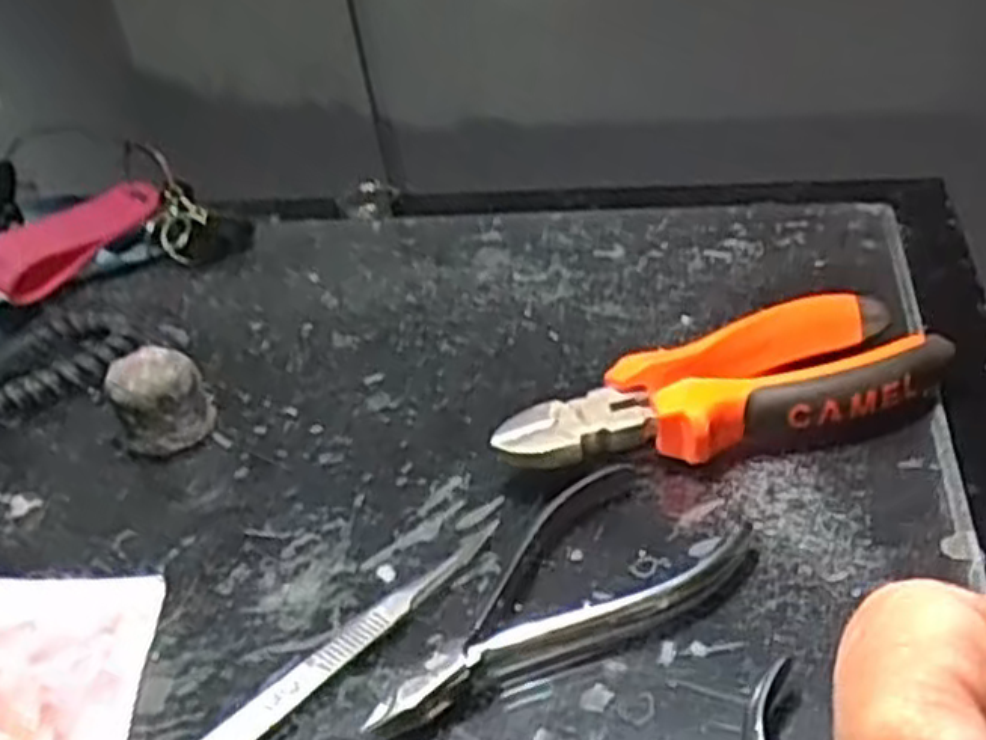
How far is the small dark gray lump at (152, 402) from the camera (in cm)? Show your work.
Opposite edges: (140, 346), (178, 453)
True size parallel to the image plane ≈ 4.1 cm
Apparent size = √((178 - 140)² + (453 - 346)²) = 114 px
Focal length ≈ 1090 px
Depth = focal length × true size / apparent size = 1090 × 4.1 / 114 = 39.2 cm
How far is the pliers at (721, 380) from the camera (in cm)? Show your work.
Opposite edges: (517, 465), (931, 334)
True size parallel to the image plane ≈ 14.8 cm
Apparent size = √((931 - 517)² + (465 - 334)²) = 434 px
Depth = focal length × true size / apparent size = 1090 × 14.8 / 434 = 37.2 cm
